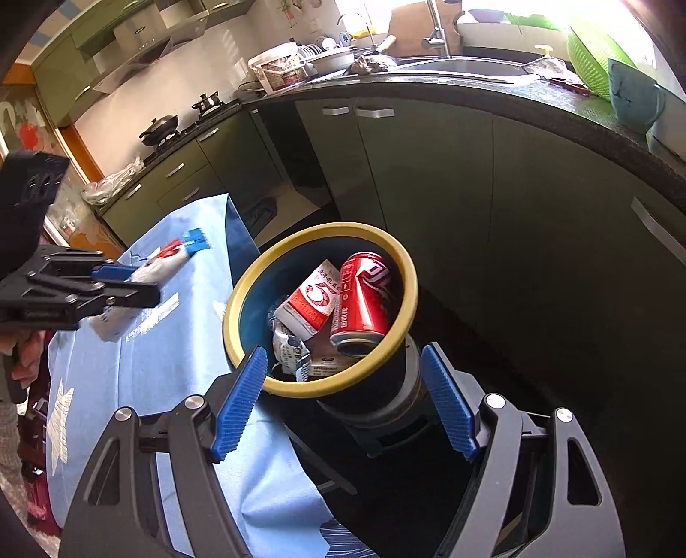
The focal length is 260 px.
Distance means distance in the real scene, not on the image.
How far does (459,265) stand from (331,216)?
0.98 meters

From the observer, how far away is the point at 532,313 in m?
0.46

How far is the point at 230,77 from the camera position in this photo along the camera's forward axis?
5.107 feet

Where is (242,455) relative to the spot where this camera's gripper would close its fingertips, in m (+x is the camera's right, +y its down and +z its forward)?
(-0.080, 0.101, 0.040)

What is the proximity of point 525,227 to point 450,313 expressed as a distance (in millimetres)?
524

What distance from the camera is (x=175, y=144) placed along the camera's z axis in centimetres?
131.5

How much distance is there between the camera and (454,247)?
0.61 m

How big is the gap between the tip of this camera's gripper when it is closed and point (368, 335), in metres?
0.12

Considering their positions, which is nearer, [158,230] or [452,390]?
[452,390]

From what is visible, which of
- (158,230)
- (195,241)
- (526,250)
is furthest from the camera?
(158,230)

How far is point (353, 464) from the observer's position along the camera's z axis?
67.1 cm

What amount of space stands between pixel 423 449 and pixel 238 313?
66.5 cm

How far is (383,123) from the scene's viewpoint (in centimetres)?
52.1

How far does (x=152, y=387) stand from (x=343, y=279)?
243 millimetres

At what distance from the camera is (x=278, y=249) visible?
0.36m

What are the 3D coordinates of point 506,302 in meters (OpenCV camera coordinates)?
(0.389, 0.046, 0.529)

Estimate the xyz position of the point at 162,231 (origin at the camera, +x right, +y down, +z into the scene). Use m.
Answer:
(-0.346, -0.101, 0.421)

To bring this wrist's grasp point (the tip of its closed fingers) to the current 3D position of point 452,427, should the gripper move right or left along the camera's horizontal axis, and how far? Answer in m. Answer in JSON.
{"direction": "right", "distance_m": 0.037}

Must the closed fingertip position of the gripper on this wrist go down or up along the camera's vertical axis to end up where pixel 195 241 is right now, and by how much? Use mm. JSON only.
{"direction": "up", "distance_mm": 66}

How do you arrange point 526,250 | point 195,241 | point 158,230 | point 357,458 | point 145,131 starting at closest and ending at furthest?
point 195,241 < point 526,250 < point 158,230 < point 357,458 < point 145,131

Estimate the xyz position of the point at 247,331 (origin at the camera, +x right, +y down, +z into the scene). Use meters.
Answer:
(-0.118, 0.061, 0.318)

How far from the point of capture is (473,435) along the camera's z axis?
0.201ft

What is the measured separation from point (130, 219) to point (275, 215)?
3.558ft

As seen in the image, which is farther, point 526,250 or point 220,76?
point 220,76

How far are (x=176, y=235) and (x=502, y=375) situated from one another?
35.66 inches

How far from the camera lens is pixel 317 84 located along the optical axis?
661mm

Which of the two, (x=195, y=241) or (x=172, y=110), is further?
(x=172, y=110)
